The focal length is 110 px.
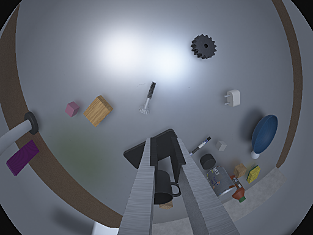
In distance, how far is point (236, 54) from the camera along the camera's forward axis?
0.200 m

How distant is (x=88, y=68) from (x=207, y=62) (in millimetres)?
268

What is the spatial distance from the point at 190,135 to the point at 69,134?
34.7 centimetres

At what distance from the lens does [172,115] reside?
0.251 metres

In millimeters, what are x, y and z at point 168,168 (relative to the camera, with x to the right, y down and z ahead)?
(36, 155, 312)

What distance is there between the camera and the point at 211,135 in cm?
27.8

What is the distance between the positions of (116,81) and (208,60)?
20.8 centimetres

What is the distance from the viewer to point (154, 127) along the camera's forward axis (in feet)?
0.851

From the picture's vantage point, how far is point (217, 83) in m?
0.227

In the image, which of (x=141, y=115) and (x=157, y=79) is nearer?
(x=157, y=79)

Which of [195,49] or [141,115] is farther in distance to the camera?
[141,115]

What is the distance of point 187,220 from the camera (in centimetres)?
50.6

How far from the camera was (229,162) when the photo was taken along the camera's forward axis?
0.328m

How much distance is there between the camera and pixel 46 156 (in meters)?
1.429

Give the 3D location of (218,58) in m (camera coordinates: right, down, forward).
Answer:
(0.143, -0.136, 0.206)

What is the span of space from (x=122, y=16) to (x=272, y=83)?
49.8cm

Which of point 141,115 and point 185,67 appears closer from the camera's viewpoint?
point 185,67
